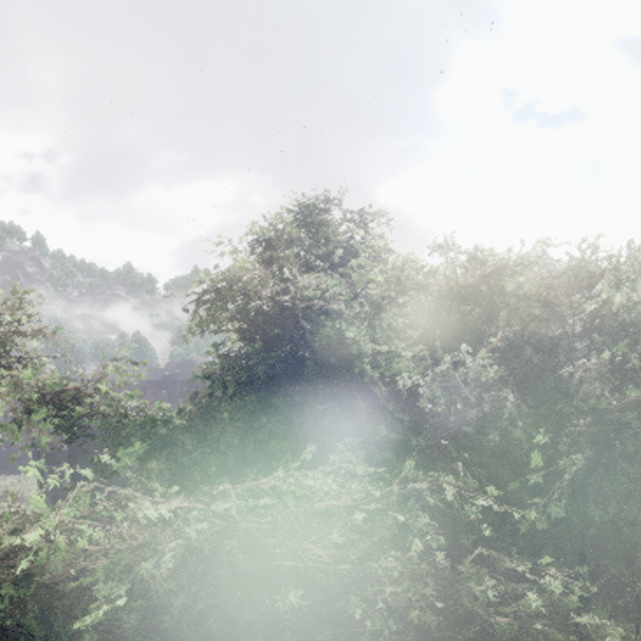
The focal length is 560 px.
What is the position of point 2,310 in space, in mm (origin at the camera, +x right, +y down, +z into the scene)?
(-5208, -77, 10134)

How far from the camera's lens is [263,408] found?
4035 mm

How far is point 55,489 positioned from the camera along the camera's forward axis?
1514 cm

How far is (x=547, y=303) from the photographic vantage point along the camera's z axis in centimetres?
494

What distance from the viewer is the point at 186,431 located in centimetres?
357

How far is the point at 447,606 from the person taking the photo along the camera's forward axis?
2.24 meters

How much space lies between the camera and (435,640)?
2140mm

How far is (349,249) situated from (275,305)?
3.89 meters

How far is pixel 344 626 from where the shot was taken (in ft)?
7.39

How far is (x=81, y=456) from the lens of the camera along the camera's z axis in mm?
17072

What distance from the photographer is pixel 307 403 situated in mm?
3990

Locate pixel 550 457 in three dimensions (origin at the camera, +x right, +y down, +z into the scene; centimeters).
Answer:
(187, 112, 425)

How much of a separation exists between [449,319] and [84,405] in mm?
4172

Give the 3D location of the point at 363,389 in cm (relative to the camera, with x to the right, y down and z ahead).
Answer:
(40, 63, 489)

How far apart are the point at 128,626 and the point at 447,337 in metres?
5.63
